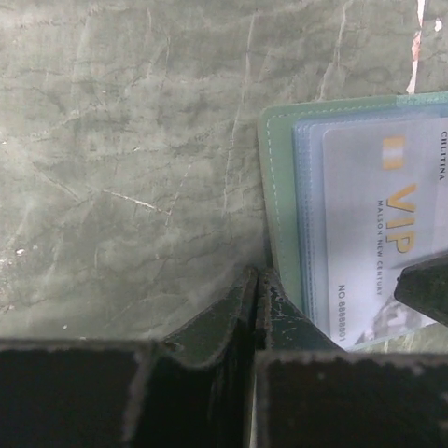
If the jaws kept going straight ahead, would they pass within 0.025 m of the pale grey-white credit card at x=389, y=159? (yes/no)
No
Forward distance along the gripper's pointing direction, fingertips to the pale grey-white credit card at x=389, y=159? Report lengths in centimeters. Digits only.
2.7
